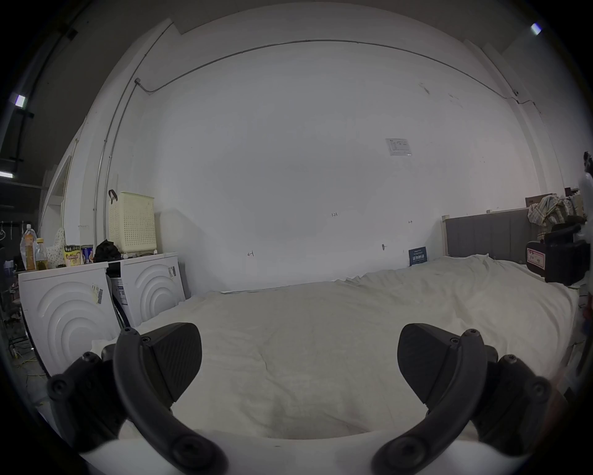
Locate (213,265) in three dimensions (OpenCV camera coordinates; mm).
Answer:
(-655, 218, 1281)

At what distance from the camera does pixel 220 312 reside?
0.765 meters

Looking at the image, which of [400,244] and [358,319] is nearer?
[358,319]

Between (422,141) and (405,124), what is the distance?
0.221 meters

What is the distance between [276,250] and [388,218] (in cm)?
85.8

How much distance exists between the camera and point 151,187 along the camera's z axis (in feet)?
4.339

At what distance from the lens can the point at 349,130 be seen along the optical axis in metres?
1.209

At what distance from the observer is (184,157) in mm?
1296

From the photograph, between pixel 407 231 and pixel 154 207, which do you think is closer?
pixel 407 231

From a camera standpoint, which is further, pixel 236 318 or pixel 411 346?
pixel 236 318

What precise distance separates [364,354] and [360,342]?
0.059 m

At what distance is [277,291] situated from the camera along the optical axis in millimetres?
1061

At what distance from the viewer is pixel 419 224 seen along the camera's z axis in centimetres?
118.2

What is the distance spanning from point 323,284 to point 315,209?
0.523 metres

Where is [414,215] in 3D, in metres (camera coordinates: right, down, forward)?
(0.921, -0.176, 1.185)

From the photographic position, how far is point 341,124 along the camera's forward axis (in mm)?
1212

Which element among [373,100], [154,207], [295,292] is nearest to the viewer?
[295,292]

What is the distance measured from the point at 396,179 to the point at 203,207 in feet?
5.106

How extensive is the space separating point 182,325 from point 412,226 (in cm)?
148.1

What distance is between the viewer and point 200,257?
4.227 ft

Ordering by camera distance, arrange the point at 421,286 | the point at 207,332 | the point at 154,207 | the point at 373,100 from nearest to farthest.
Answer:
the point at 207,332
the point at 421,286
the point at 373,100
the point at 154,207

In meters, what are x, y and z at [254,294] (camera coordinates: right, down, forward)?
(-0.262, 0.349, 1.035)

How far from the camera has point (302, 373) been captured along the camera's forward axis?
339mm
